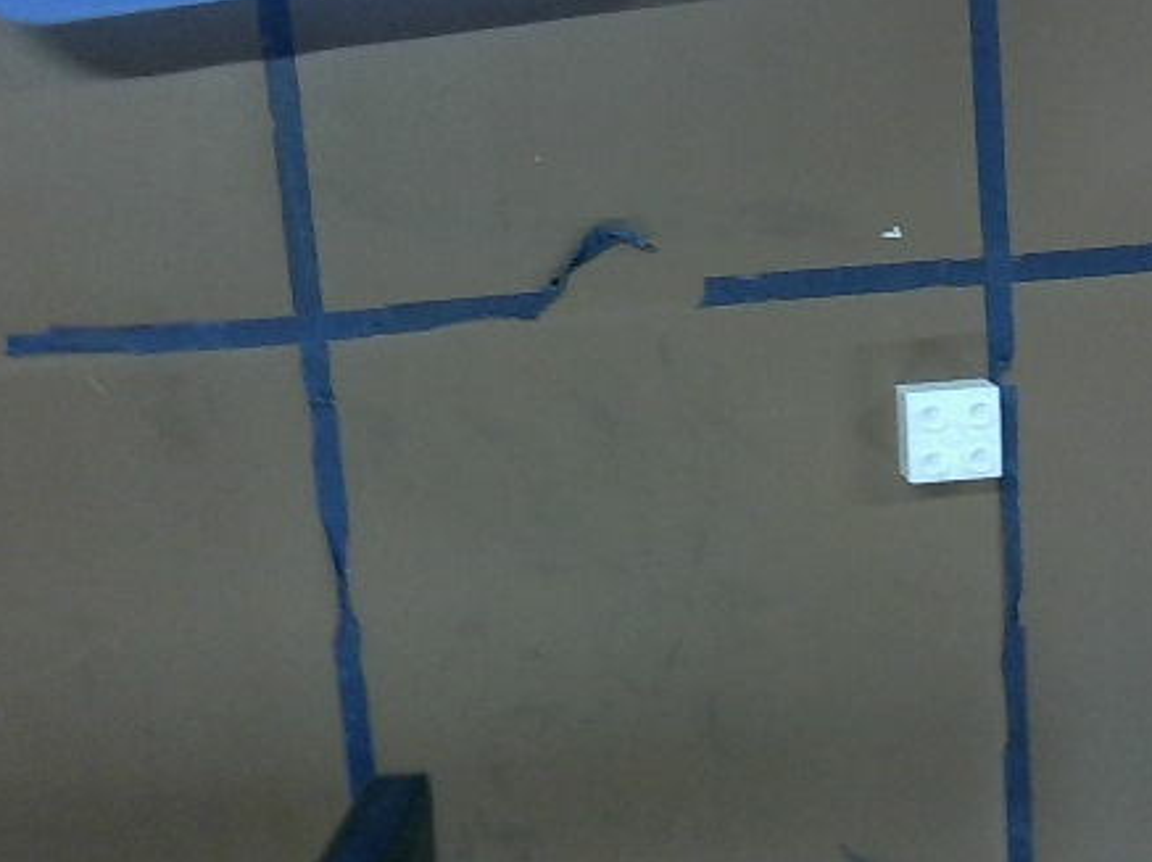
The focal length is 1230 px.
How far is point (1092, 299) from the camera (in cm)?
43.4
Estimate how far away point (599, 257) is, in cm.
42.2
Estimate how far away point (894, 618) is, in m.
0.444
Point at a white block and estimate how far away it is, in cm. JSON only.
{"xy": [947, 417], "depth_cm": 41.6}
